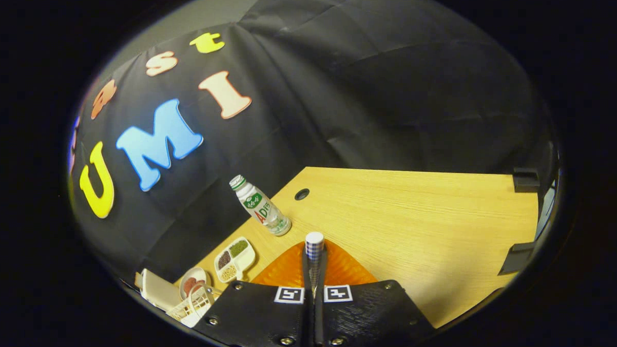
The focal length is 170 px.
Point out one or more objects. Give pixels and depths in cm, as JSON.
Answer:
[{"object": "wooden table", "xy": [421, 215], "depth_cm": 25.5}, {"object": "checked spoon", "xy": [314, 241], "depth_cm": 11.0}, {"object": "black cloth wall", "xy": [369, 87], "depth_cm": 55.9}, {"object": "bottle", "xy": [260, 206], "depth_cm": 36.5}]

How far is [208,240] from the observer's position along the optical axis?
578 mm

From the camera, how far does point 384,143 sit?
70.1cm

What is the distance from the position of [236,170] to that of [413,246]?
2.275 feet

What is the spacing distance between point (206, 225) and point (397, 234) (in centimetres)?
68.8

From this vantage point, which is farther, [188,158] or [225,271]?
[188,158]

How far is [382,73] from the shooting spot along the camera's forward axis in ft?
1.585

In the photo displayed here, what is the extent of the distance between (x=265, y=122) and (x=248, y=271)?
2.317 feet

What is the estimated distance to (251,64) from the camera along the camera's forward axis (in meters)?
0.660

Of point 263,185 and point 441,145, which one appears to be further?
point 263,185

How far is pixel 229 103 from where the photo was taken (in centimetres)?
64.8

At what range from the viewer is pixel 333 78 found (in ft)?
2.017

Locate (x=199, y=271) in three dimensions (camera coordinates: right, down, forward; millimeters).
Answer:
(-377, 375, 380)

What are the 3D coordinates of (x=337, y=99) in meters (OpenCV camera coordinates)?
(0.126, -0.381, 0.681)

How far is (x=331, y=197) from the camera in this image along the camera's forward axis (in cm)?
47.7

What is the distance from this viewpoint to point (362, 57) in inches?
18.65

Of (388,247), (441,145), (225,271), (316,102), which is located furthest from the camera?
(316,102)

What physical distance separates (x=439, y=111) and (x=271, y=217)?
2.258 feet
